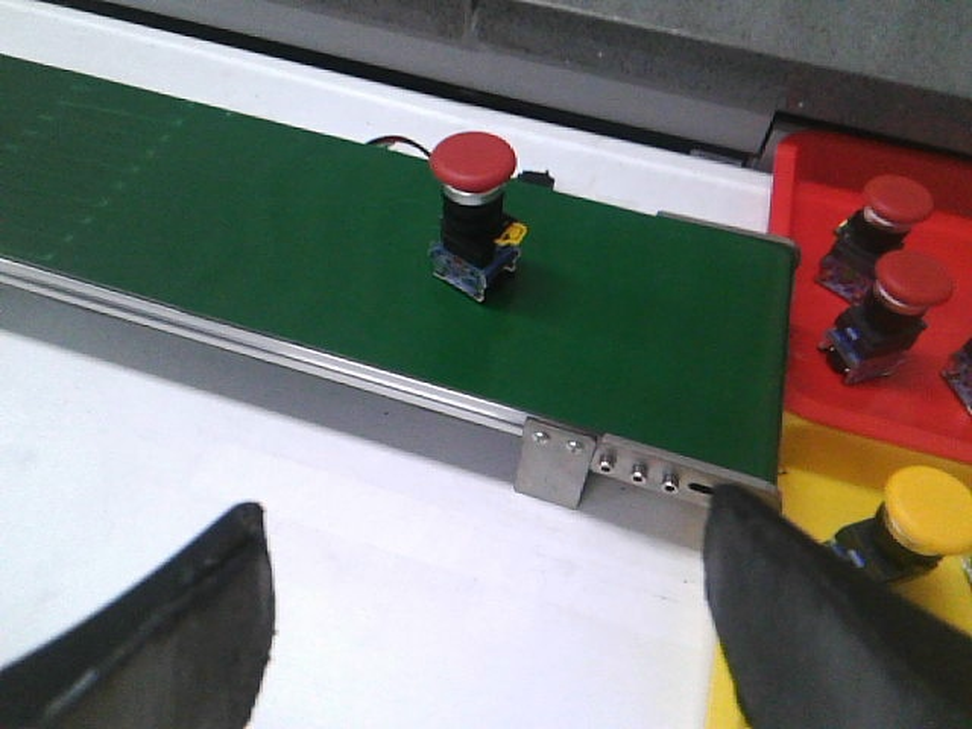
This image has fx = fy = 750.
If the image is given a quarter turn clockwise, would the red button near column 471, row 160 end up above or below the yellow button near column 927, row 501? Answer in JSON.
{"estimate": "above"}

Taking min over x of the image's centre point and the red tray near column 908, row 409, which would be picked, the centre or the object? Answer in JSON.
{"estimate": "the centre"}

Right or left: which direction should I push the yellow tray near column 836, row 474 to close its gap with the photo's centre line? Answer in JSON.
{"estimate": "left"}

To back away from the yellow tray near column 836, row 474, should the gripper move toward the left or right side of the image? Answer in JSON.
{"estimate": "left"}

